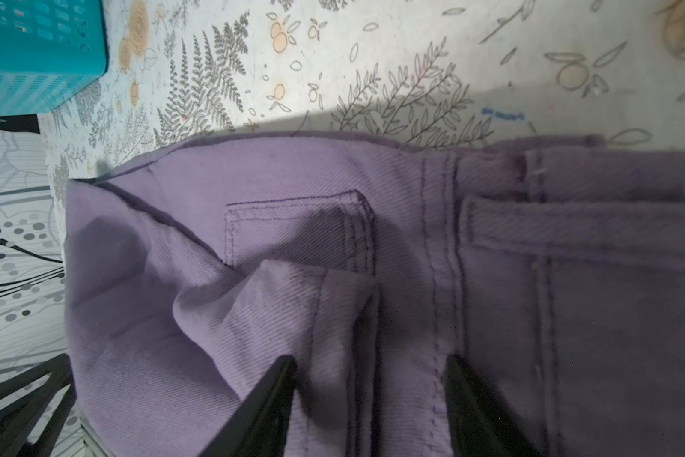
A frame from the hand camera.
With respect to the cloth seen at [365, 255], the teal basket seen at [34, 48] is positioned to the left in the frame.
To place the teal basket seen at [34, 48] at the stitched back pocket seen at [317, 232], the robot would have to move it horizontally to the right in the image.
toward the stitched back pocket seen at [317, 232], the camera-relative depth direction for the teal basket seen at [34, 48]: closer
The vertical direction in the image that takes the gripper toward the stitched back pocket seen at [317, 232] is up.
In this shot, the vertical image direction of the stitched back pocket seen at [317, 232] with respect to the teal basket seen at [34, 48] is down.
For the cloth seen at [365, 255] versus the teal basket seen at [34, 48] in the camera frame, the vertical direction is down.
the depth move for the teal basket seen at [34, 48] to reach the cloth seen at [365, 255], relative to the camera, is closer
